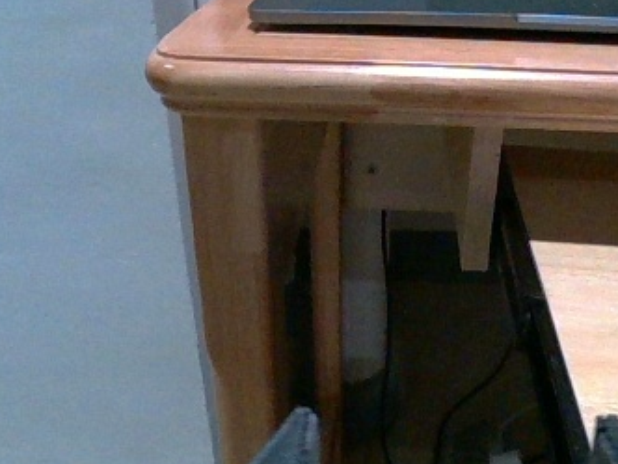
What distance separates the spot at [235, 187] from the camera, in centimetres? About 36.2 centimetres.
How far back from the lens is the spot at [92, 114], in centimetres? Around 66.3 centimetres.
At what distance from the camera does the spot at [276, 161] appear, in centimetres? Looks like 38.5 centimetres.
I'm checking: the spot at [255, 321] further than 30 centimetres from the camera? Yes.
